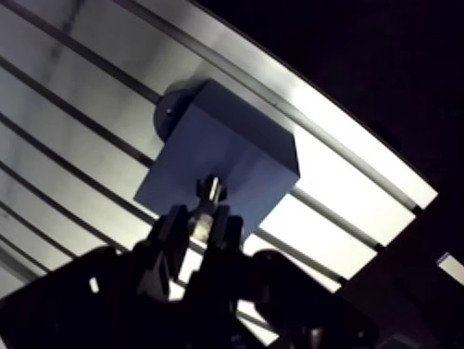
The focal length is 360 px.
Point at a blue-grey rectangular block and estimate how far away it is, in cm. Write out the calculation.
Pixel: (228, 143)
Edges: (169, 137), (276, 204)
Span in pixels = sqrt((276 - 169)**2 + (204 - 137)**2) = 126 px
True span ~ 7.3 cm
Depth = focal length * true span / span in pixels = 360 * 7.3 / 126 = 20.9 cm
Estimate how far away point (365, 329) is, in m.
0.093
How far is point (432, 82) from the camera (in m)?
1.115
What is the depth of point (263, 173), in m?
0.201
